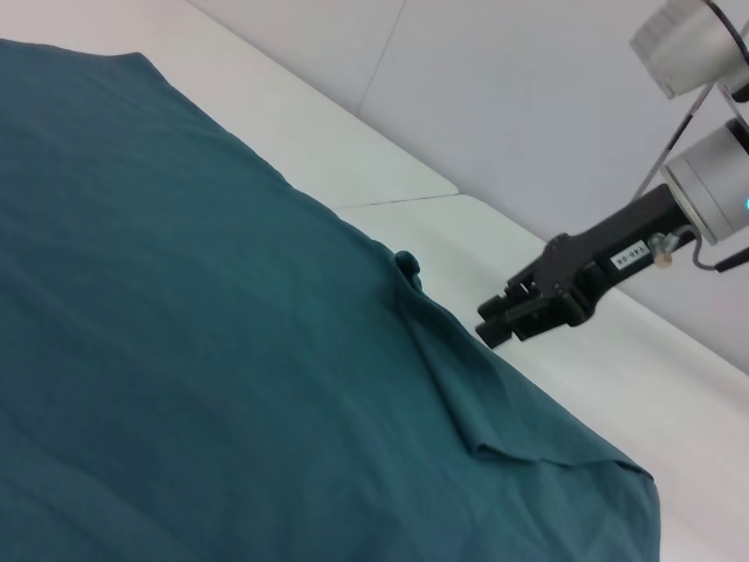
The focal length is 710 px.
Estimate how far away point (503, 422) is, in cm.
46.7
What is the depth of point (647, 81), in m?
0.775
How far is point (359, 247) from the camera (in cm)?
60.9
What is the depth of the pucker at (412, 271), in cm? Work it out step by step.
Actual size ≈ 3.9 cm
Edge pixels: (399, 250), (422, 287)
Size in the image = sqrt((422 - 399)^2 + (287 - 250)^2) = 44 px
Depth = focal length * actual size / size in the image = 710 * 3.9 / 44 = 62.9 cm
